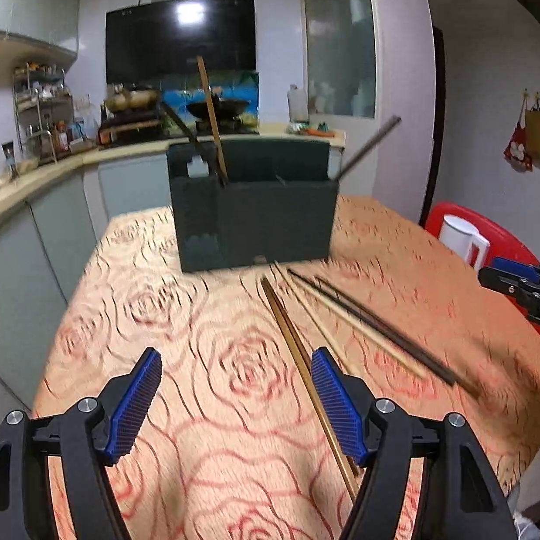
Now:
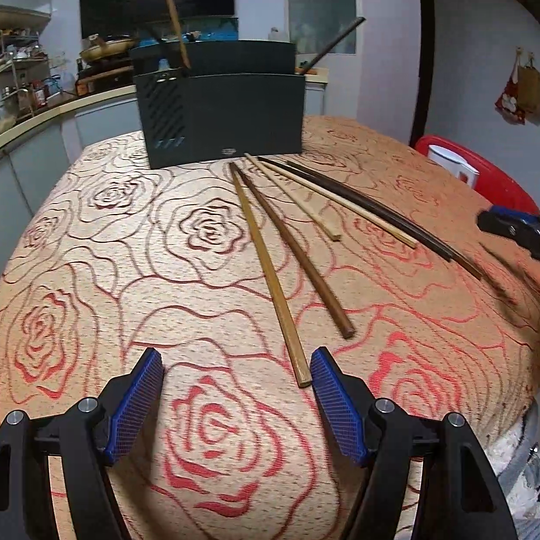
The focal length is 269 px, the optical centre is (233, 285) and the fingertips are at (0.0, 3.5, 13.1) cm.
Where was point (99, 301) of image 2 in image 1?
[157, 441]
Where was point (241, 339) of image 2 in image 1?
[278, 480]
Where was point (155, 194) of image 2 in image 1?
[192, 313]
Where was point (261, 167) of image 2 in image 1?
[291, 283]
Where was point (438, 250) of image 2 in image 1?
[444, 378]
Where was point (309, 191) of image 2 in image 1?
[335, 319]
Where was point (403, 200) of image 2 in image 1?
[419, 317]
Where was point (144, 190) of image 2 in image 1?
[181, 306]
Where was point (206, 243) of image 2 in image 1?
[247, 386]
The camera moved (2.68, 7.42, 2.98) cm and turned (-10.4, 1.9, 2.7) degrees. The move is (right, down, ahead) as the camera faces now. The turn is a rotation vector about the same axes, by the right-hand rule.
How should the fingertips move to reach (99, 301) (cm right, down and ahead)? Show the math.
Same point in image 1: (157, 441)
Lens distortion: too large to triangulate
Estimated depth ≈ 15.7 cm
Right of the camera ≈ -8.6 cm
Down from the camera ≈ 1.0 cm
From the fingertips = (right, down, depth) - fingertips = (-8.6, 1.0, 15.7) - (0.0, 3.5, 13.1) = (-8.6, -2.5, 2.6) cm
Between the fingers? no
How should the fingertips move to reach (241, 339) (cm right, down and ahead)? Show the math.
Same point in image 1: (278, 480)
Lens distortion: too large to triangulate
Estimated depth ≈ 13.7 cm
Right of the camera = (x - centre x) * depth / focal length = (241 - 233) * 13.7 / 269 = 0.4 cm
Down from the camera = (y - centre y) * depth / focal length = (339 - 285) * 13.7 / 269 = 2.8 cm
From the fingertips = (right, down, depth) - fingertips = (0.4, 2.8, 13.7) - (0.0, 3.5, 13.1) = (0.4, -0.7, 0.6) cm
Between the fingers? maybe
